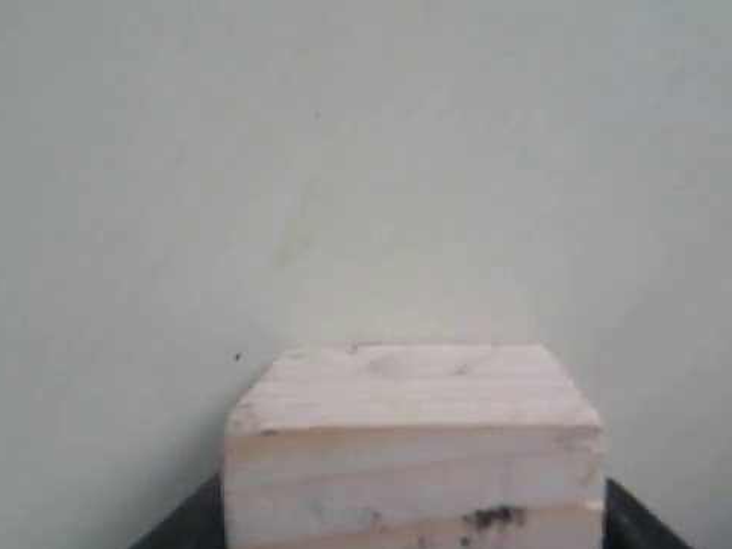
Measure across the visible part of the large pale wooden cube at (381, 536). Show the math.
True size ~ 4.7 cm
Edges: (228, 536), (600, 536)
Size in pixels = 600 - 228 = 372 px
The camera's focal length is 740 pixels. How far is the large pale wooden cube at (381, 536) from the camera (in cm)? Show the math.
Depth = focal length * true size / size in pixels = 740 * 4.7 / 372 = 9.3 cm
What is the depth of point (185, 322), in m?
0.142
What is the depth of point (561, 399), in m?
0.101
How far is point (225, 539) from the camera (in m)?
0.094
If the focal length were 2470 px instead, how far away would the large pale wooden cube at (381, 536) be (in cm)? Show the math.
Depth = focal length * true size / size in pixels = 2470 * 4.7 / 372 = 31.2 cm
